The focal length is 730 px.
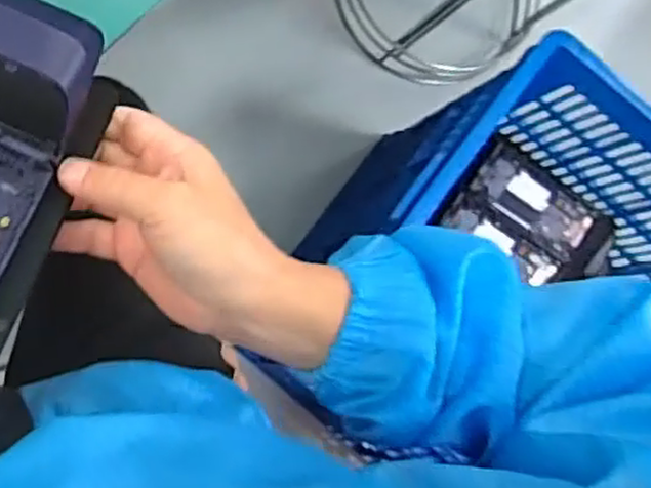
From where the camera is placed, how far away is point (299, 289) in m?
0.329

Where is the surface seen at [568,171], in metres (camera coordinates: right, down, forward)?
(0.316, -0.102, 1.143)

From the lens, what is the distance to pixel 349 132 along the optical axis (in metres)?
1.319

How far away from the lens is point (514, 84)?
0.962 metres

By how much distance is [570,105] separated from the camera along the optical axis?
105.9 cm

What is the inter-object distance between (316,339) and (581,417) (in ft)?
0.341

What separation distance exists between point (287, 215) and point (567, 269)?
420 mm

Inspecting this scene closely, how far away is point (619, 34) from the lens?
6.179 ft

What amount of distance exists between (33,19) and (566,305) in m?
0.273

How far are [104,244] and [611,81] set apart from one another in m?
0.795

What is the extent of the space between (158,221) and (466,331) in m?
0.139

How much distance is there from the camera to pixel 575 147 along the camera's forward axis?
3.638ft

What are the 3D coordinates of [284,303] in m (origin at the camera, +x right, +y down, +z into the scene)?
(-0.020, 0.026, 0.327)

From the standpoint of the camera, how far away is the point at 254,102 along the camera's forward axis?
1.229 metres

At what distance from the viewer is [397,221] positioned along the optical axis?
0.893 meters

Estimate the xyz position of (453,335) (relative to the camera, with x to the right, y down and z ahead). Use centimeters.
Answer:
(5.0, 3.9, 33.9)

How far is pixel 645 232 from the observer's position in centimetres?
119.5

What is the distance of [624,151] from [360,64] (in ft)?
1.473
